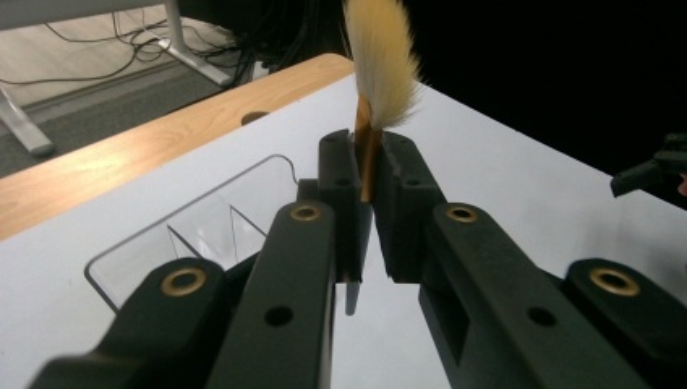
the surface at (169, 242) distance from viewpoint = 20.0 centimeters.
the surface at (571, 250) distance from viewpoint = 35.8 centimeters.
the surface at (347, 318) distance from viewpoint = 27.3 centimeters.
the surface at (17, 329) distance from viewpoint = 23.3 centimeters.
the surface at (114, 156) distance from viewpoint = 38.4 centimeters.
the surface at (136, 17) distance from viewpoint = 209.8 centimeters.
